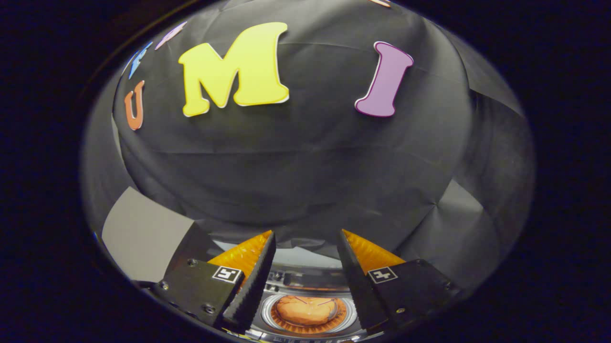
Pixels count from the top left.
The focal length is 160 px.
Prompt: Between point (404, 126) and point (330, 206), which is at greater depth?
Response: point (330, 206)

Prompt: So which is further, the booth wall located at (305, 166) or point (345, 199)?
Response: point (345, 199)

Prompt: How far away from the viewer does point (255, 171) sit? In inches, please. A rough figure will do. Digits only.
Response: 20

